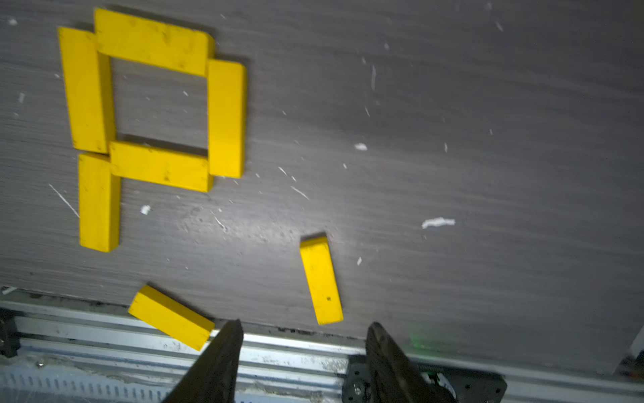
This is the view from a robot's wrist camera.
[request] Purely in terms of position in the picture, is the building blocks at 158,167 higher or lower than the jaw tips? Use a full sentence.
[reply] In the picture, the building blocks at 158,167 appears higher than the jaw tips.
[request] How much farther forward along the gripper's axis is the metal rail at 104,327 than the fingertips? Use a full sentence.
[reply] In the gripper's forward direction, the gap from the tips to the metal rail at 104,327 measures 0.120 metres.
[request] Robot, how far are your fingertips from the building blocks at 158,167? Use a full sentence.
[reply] The gap between the jaw tips and the building blocks at 158,167 is about 0.204 metres.
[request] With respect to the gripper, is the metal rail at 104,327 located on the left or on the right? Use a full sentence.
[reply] Compared with the jaws, the metal rail at 104,327 is off to the left.
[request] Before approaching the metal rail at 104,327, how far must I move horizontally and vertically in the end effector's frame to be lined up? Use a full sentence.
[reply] In the gripper's own frame, pointing the fingers straight at the metal rail at 104,327 calls for a shift of 0.261 metres left and 0.166 metres down.
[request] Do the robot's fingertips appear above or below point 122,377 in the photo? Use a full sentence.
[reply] In the photo, the robot's fingertips are above point 122,377.
